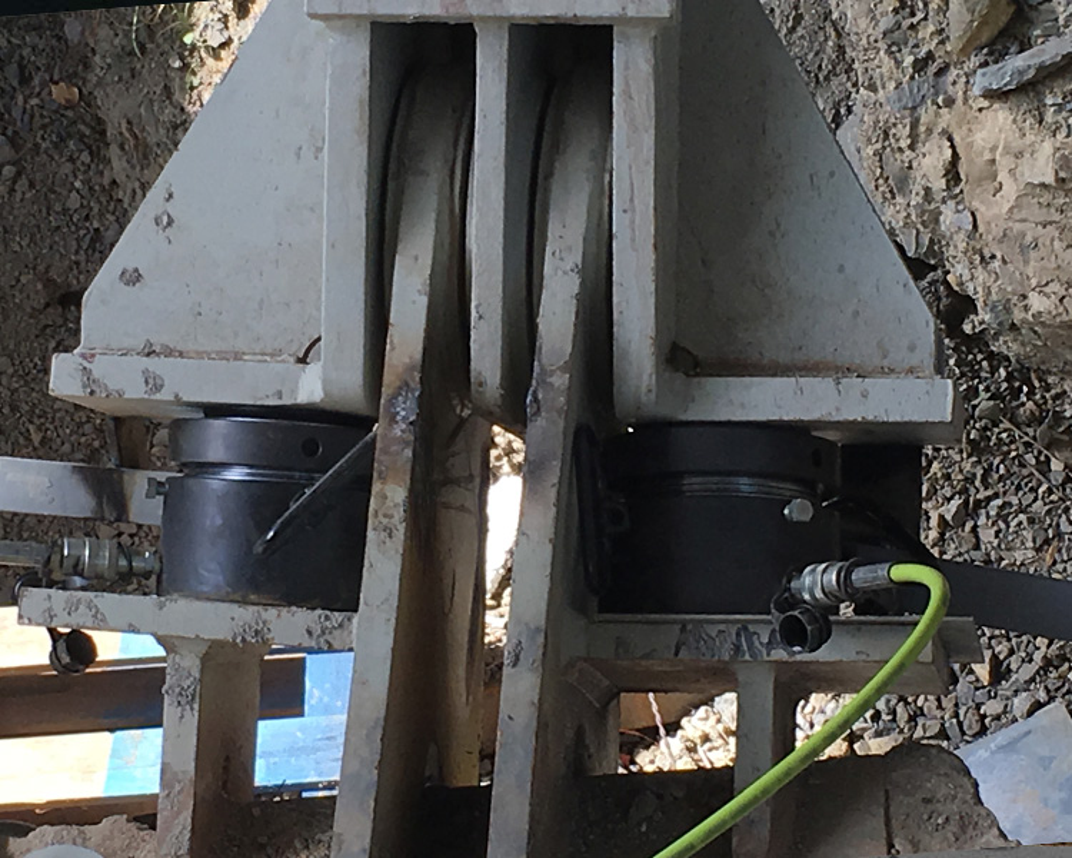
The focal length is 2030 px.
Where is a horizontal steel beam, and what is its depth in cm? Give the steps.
Position in the image: (755, 645)
Opposite edges: (578, 659), (981, 654)
Size in pixels = √((981 − 578)² + (659 − 654)²) = 403 px
True size ≈ 44.7 cm
Distance from the camera = focal length × true size ÷ size in pixels = 2030 × 44.7 ÷ 403 = 225.2 cm
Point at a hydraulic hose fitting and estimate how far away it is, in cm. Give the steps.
Position in the image: (838, 582)
Opposite edges: (789, 591), (889, 574)
Size in pixels = √((889 − 789)² + (591 − 574)²) = 101 px
True size ≈ 10.8 cm
Distance from the camera = focal length × true size ÷ size in pixels = 2030 × 10.8 ÷ 101 = 217.1 cm
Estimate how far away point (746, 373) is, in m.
2.321
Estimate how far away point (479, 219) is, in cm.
222.2
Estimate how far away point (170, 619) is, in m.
2.298
